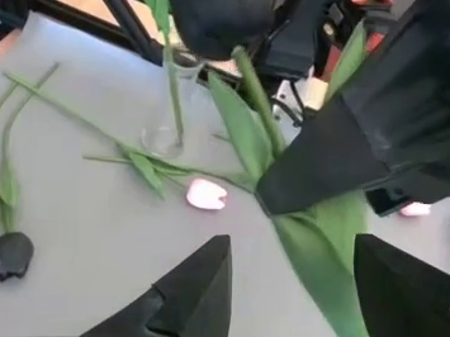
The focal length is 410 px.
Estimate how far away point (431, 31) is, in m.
0.117
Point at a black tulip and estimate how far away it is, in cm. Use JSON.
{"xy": [13, 248], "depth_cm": 37.8}
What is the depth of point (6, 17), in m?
0.564
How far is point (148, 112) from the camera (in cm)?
56.2
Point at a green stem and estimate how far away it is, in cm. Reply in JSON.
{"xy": [264, 110], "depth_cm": 14.5}
